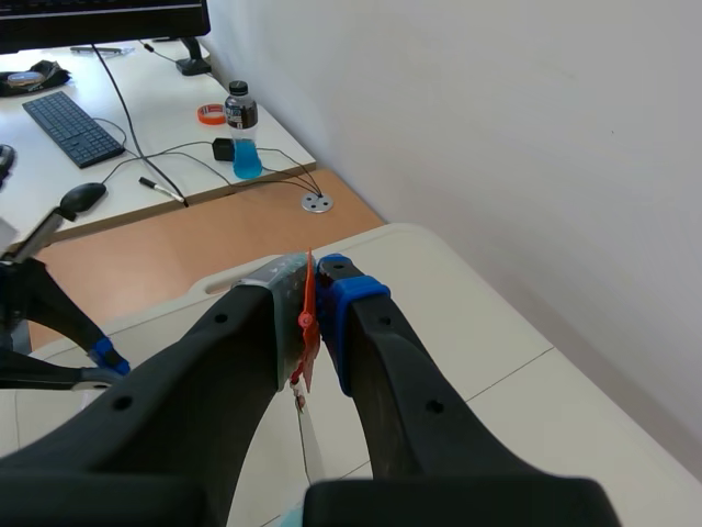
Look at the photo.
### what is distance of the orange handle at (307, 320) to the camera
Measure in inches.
About 4.6 in

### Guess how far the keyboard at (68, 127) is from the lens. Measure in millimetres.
About 1118 mm

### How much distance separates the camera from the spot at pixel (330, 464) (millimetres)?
About 395 mm

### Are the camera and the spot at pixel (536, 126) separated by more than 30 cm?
Yep

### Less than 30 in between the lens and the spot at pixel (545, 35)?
Yep

